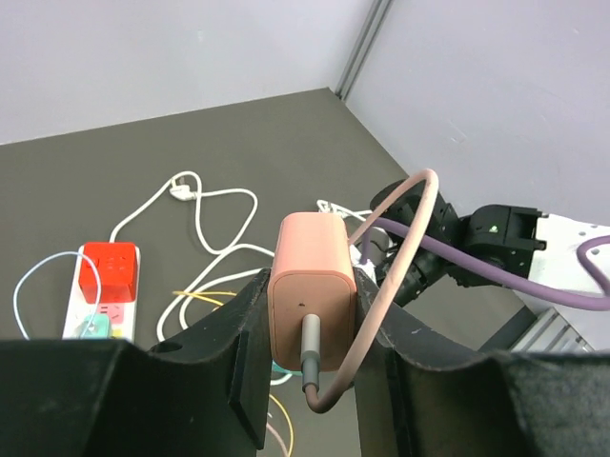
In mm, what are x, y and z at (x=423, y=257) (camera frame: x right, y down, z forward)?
(125, 31, 409)

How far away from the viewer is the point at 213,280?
587 millimetres

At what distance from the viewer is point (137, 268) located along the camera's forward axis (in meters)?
0.54

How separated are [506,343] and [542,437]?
2.557 ft

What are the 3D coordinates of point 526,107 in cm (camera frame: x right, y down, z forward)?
(40.5, -22.8, 68.8)

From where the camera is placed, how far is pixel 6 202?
553 mm

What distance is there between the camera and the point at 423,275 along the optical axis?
0.41 m

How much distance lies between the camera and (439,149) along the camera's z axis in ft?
2.83

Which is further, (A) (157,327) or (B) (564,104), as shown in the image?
(B) (564,104)

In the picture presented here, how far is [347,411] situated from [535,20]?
2.339 feet

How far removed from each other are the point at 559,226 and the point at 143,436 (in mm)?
402

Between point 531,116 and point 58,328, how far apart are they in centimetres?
84.1

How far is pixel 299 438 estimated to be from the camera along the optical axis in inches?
19.59

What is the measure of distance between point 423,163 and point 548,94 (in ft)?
1.00

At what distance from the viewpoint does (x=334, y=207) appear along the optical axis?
28.14 inches

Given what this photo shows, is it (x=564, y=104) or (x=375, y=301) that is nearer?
(x=375, y=301)

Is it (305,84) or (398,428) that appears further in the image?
(305,84)

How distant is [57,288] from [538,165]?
0.84 meters

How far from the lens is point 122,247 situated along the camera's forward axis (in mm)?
477

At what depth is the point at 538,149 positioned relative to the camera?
2.292ft

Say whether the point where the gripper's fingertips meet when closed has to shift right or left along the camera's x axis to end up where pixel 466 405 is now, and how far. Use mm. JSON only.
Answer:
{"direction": "right", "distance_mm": 18}

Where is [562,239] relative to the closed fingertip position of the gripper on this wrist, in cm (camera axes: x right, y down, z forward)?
(23.1, -1.0, 18.9)

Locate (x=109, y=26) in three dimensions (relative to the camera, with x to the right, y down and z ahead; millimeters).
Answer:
(-305, -308, 558)

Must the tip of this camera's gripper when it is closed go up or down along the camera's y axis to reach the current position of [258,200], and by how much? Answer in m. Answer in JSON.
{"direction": "up", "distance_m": 0.073}

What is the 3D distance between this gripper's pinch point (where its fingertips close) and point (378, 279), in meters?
0.28

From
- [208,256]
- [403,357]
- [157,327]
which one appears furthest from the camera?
[208,256]

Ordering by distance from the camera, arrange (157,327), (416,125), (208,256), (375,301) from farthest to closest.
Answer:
(416,125) → (208,256) → (157,327) → (375,301)
